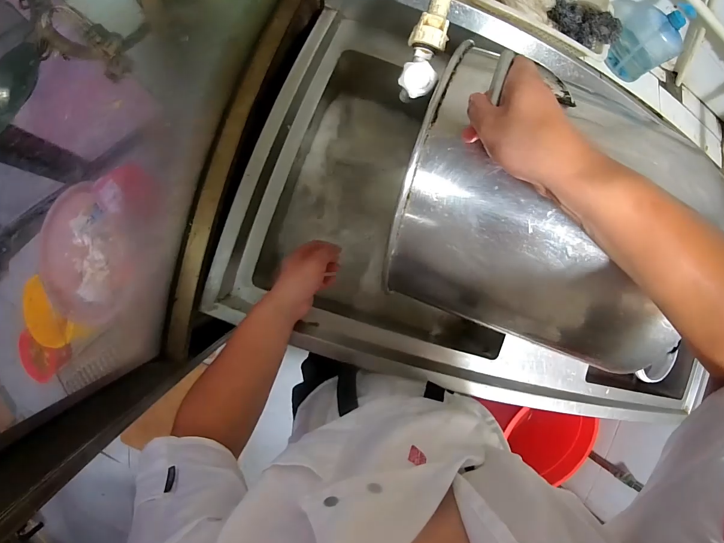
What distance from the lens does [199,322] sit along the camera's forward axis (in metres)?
0.62

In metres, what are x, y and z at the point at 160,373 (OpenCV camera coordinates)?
(-0.315, 0.162, 0.498)

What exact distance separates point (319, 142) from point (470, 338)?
0.59 meters

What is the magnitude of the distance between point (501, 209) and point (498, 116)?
12.4 centimetres

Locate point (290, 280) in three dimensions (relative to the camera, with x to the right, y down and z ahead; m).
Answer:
(-0.099, 0.013, 0.503)

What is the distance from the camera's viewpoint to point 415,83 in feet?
1.15

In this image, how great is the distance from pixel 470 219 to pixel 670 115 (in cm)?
77.2

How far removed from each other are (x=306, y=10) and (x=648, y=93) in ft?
2.75

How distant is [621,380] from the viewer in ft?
2.53

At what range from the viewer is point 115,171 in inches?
33.19

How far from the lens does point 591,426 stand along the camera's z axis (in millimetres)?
1174

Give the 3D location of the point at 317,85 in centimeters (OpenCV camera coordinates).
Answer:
(-8.9, -35.8, 64.2)

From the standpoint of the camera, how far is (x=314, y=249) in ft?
1.78

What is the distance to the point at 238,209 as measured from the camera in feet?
2.02

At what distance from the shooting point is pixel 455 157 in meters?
0.35

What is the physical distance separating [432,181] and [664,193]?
29.0 centimetres

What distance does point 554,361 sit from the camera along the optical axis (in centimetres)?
71.1
